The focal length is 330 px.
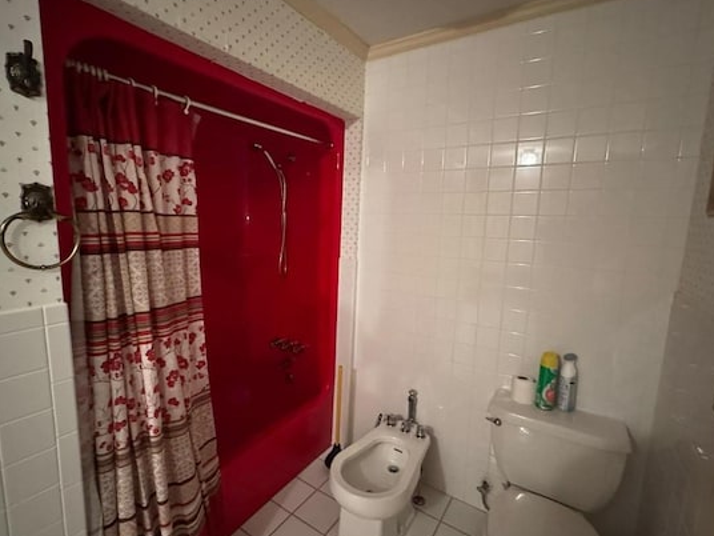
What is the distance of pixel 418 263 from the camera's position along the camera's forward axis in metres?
1.63

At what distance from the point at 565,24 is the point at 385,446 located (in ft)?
6.21

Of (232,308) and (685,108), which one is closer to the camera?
(685,108)

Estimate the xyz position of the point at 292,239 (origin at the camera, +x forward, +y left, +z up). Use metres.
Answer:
(1.92, 0.38, 0.16)

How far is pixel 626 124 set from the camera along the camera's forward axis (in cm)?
123

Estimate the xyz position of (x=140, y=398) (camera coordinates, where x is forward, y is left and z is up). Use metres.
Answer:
(0.97, 0.66, -0.39)

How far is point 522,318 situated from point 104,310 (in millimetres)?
1485

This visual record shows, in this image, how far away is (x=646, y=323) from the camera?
126 cm

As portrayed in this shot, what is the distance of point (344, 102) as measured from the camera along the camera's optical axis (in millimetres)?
1552

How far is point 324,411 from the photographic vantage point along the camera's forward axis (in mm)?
1880

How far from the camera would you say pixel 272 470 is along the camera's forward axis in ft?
5.22

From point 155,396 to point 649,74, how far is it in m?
1.91

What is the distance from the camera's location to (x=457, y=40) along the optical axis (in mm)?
1457

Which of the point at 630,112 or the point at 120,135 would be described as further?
the point at 630,112

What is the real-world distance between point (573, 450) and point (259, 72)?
1.74m

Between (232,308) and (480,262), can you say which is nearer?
(480,262)

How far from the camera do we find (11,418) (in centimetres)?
68

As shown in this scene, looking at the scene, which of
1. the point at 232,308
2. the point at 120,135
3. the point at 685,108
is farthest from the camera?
the point at 232,308

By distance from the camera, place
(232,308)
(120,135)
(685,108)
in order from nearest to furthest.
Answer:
(120,135), (685,108), (232,308)

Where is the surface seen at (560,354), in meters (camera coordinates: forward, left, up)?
(1.38, -0.80, -0.34)

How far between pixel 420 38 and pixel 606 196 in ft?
3.32

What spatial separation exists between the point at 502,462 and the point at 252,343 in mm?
1332

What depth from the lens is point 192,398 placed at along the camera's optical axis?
3.77 feet
